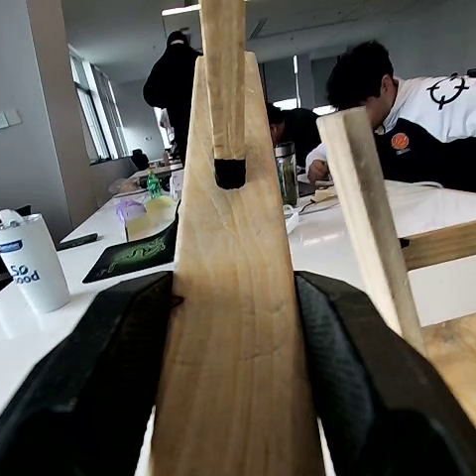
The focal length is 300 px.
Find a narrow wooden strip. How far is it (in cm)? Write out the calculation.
Position in the image: (464, 240)
Edge pixels: (466, 223), (473, 255)
Span in the image = sqrt((473 - 466)**2 + (255 - 223)**2) = 33 px
Physical span ~ 2.6 cm
Depth = focal length * physical span / span in the image = 300 * 2.6 / 33 = 23.6 cm
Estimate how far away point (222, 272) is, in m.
0.092
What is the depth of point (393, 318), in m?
0.226
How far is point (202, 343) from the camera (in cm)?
8.1
